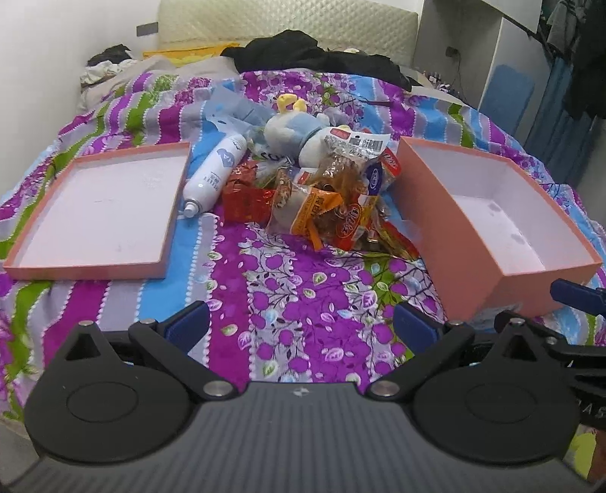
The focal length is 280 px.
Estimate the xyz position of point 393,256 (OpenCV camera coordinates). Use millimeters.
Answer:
(126, 25, 379)

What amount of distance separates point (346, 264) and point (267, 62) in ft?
2.71

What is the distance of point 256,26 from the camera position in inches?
58.00

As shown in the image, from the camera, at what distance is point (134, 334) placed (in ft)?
0.26

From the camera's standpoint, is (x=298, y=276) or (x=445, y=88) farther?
(x=445, y=88)

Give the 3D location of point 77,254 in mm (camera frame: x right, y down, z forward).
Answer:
(-352, 26, 338)

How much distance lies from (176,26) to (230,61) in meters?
1.04

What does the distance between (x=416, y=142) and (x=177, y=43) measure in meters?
1.84

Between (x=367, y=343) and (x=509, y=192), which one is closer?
(x=367, y=343)

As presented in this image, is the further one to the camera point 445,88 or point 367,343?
point 445,88

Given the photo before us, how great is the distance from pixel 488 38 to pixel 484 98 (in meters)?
0.48

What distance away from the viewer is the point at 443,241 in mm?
350

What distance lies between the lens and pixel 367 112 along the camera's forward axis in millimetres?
706

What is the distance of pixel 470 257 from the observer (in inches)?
11.32

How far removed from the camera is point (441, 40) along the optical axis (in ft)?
5.28

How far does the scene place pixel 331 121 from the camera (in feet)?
2.00

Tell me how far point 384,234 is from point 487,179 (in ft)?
1.23

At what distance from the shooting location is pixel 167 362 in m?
0.07

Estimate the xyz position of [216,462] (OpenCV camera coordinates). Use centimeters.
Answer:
(-1.5, 3.9, 3.7)

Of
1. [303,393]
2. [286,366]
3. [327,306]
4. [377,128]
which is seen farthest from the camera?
[377,128]

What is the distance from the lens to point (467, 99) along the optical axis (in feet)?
5.60

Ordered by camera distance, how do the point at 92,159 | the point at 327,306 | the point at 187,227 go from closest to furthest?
the point at 327,306 → the point at 187,227 → the point at 92,159

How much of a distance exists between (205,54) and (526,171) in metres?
1.76
